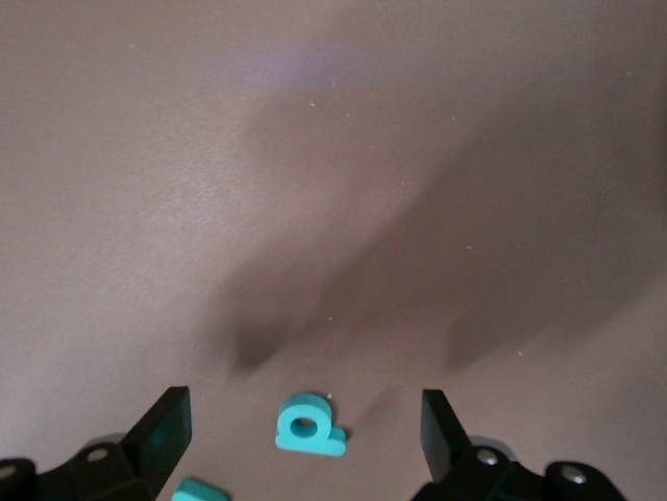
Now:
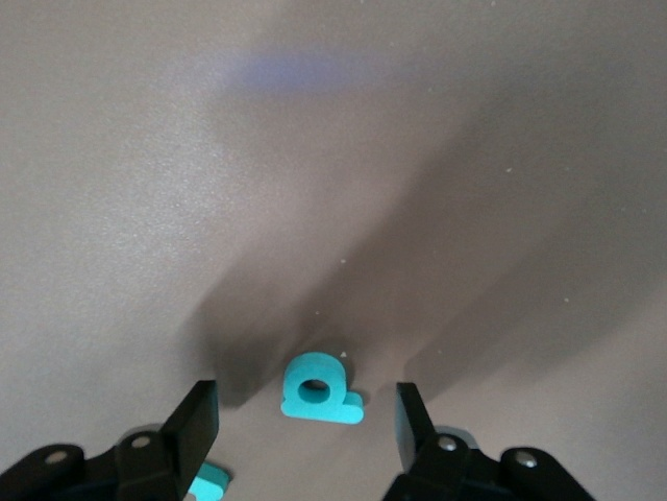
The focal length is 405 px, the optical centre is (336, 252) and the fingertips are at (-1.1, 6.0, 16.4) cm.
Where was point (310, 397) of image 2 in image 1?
[300, 433]
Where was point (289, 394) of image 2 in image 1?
[282, 428]
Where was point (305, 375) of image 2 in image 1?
[297, 413]
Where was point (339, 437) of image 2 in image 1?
[323, 469]
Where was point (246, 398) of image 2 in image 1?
[245, 430]
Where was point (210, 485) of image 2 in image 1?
out of view
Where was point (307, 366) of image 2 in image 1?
[299, 406]
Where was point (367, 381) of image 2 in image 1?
[350, 417]
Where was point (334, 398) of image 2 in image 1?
[320, 433]
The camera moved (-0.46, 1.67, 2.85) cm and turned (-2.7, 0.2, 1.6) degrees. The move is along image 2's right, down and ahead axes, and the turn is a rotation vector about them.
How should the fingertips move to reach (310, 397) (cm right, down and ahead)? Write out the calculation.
In image 1: (300, 433)
Lens distortion: small
Corrected for the turn = (300, 433) rotated by (2.7, -0.2, -1.6) degrees = (304, 412)
Disparity in y = 412 - 397 = 15 px
Pixels from centre = 412 - 252 = 160 px
Depth = (focal length × move down - pixels from centre × move ahead) / disparity = (405 × 1.67 - 160 × 2.85) / 15 = (676.35 - 456) / 15 = 220.35 / 15 = 14.7 cm
Right of the camera = (x - centre x) × depth / focal length = (310 - 336) × 14.7 / 405 = -0.9 cm
Down from the camera = (y - centre y) × depth / focal length = (397 - 252) × 14.7 / 405 = 5.3 cm
From the fingertips = (right, down, depth) - fingertips = (-0.9, 5.3, 14.7) - (-1.1, 6.0, 16.4) = (0.2, -0.7, -1.7) cm
If I closed now, would that point be between the fingertips? yes
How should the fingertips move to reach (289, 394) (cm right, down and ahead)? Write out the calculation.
In image 1: (282, 428)
Lens distortion: small, but the shift is too small to rely on once the turn is undone
Depth by eye ≈ 15.0 cm
Right of the camera = (x - centre x) × depth / focal length = (289 - 336) × 15.0 / 405 = -1.7 cm
Down from the camera = (y - centre y) × depth / focal length = (394 - 252) × 15.0 / 405 = 5.3 cm
From the fingertips = (right, down, depth) - fingertips = (-1.7, 5.3, 15.0) - (-1.1, 6.0, 16.4) = (-0.6, -0.7, -1.4) cm
If I closed now, would that point be between the fingertips? yes
